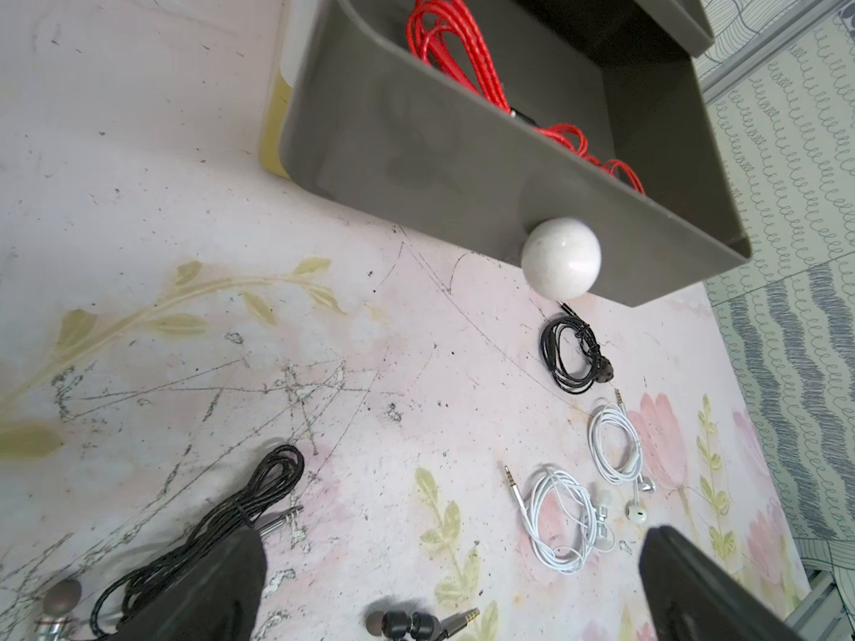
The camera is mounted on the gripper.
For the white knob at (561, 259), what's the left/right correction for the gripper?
Relative to the jaws, the side-to-side position of the white knob at (561, 259) is 0.038 m right.
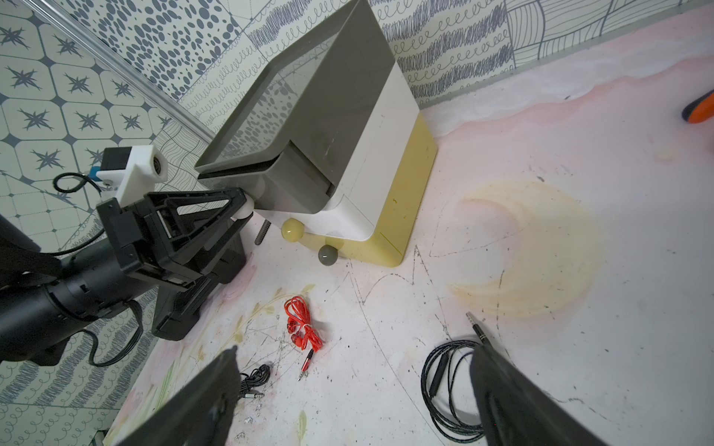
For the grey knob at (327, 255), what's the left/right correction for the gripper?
Relative to the jaws, the side-to-side position of the grey knob at (327, 255) is 0.039 m left.
